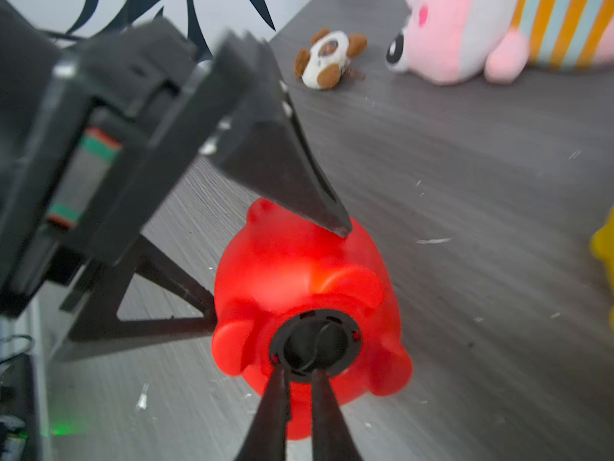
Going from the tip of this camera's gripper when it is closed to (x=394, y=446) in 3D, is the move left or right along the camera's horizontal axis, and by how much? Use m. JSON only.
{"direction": "right", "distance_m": 0.054}

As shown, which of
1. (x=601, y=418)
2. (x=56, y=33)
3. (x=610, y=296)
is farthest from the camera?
(x=56, y=33)

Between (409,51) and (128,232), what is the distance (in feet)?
1.014

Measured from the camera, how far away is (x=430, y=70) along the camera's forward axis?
10.53 inches

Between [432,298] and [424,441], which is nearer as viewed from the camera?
[424,441]

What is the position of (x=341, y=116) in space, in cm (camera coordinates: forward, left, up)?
(31.8, -4.2, 12.9)

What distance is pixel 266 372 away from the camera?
0.118 m

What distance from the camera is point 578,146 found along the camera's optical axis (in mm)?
204

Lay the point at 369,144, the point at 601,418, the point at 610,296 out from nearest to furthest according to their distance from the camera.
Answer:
the point at 601,418 → the point at 610,296 → the point at 369,144

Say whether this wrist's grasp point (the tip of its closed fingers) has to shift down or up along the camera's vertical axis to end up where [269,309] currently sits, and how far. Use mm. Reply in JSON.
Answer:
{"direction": "up", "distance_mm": 21}

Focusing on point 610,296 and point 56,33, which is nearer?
point 610,296

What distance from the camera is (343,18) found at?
42.2 cm

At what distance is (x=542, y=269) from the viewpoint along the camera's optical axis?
0.176m

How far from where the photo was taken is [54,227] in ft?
0.211

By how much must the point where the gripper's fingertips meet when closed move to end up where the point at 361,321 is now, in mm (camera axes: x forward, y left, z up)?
(19, -23, 14)

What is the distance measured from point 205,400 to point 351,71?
378 millimetres

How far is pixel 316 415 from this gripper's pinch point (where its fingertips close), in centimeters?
2.5

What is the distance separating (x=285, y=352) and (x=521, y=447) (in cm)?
14.6

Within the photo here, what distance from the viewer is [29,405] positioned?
0.272 m

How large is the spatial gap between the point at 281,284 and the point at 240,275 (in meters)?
0.021

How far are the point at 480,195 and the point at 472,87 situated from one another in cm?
12.6

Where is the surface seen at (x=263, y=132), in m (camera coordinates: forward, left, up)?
(0.063, 0.010, 0.022)

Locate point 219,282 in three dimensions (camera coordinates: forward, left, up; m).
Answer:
(0.126, 0.043, -0.024)

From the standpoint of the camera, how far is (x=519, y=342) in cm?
16.3

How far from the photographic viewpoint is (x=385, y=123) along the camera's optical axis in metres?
0.287

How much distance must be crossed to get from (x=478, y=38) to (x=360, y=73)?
144 mm

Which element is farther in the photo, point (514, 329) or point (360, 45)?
point (360, 45)
